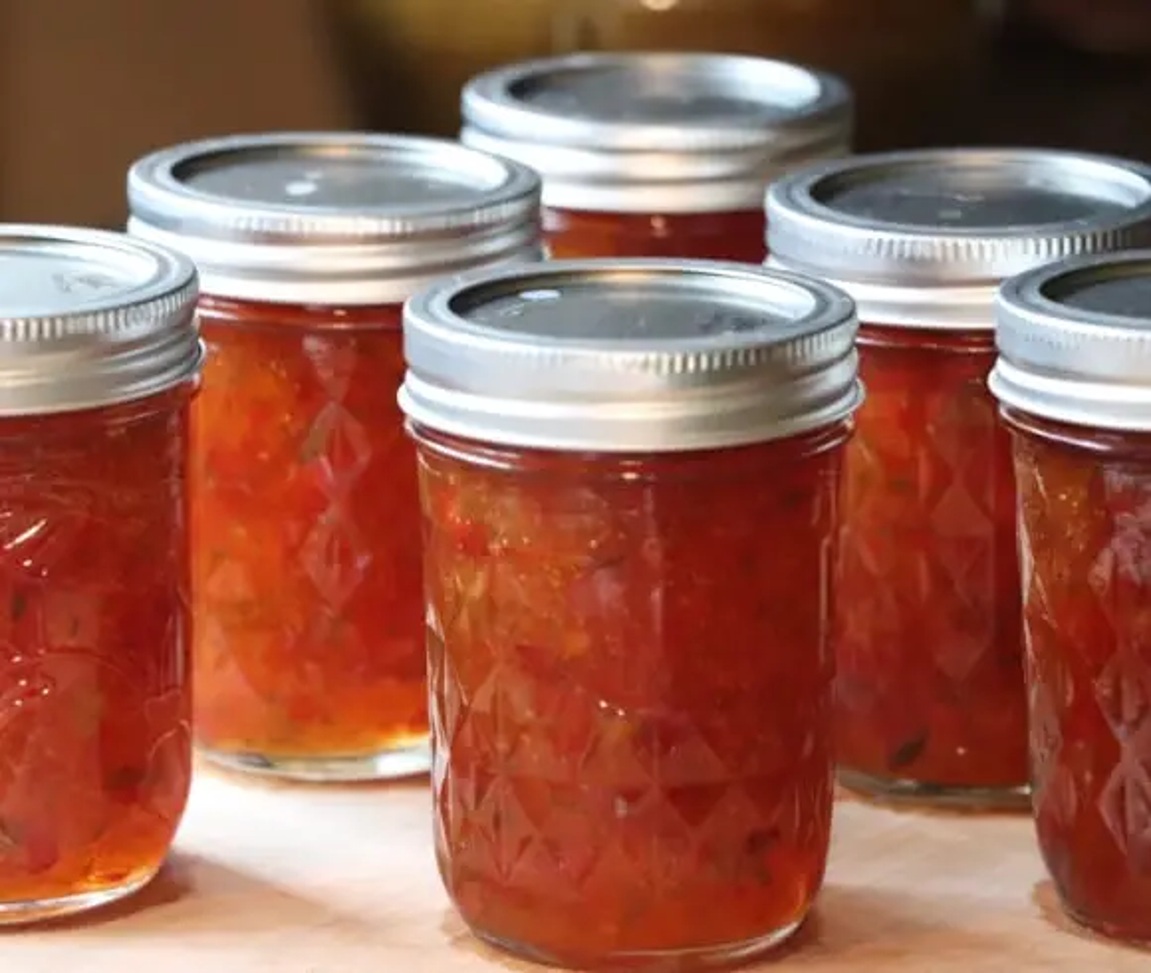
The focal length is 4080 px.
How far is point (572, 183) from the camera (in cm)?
78.0
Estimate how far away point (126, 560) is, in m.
0.669
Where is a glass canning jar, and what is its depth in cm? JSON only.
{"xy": [314, 425], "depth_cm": 72.3}
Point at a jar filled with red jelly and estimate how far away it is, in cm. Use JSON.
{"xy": [634, 600], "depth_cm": 64.0}
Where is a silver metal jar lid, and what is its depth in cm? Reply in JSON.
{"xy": [630, 356], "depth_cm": 63.1}
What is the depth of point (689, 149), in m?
0.771
